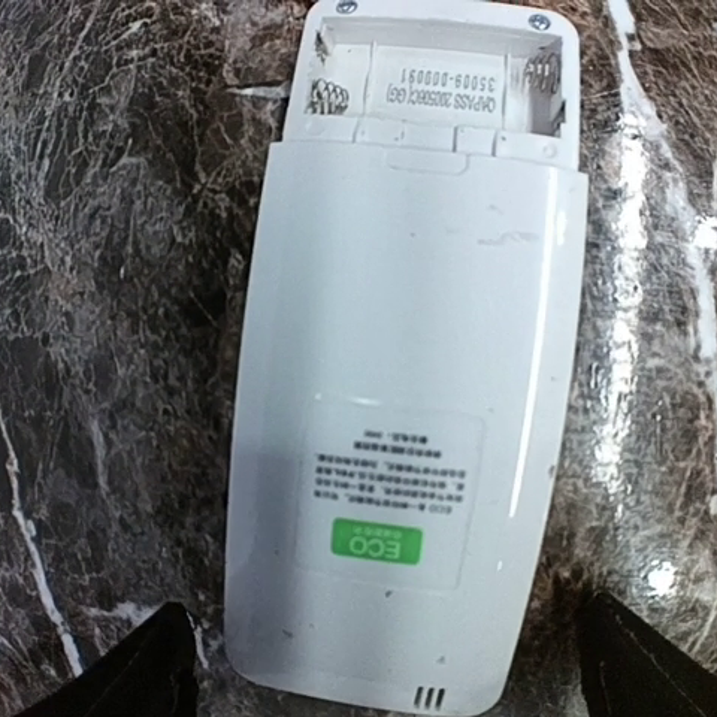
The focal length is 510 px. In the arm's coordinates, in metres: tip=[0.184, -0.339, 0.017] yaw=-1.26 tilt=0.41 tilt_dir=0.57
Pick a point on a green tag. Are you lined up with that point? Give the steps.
Green tag: pixel (354, 538)
Spot straight below the gripper: (389, 632)
Offset right in the image: about -0.004 m
Offset up in the image: about 0.026 m
Image right, in the arm's axes = (cos(yaw), sin(yaw)) = (cos(-1.26), sin(-1.26)) = (0.306, -0.952)
Image up, in the arm's axes = (-sin(yaw), cos(yaw)) = (0.952, 0.306)
Move = offset right * image right + offset up * image up = -0.004 * (0.306, -0.952) + 0.026 * (0.952, 0.306) = (0.024, 0.012) m
Goal = tip + move = (0.184, -0.339) + (0.024, 0.012) = (0.208, -0.327) m
Length of the move = sqrt(0.024^2 + 0.012^2) = 0.027 m
Lined up (within 0.02 m)? 0.027 >= 0.02, so no
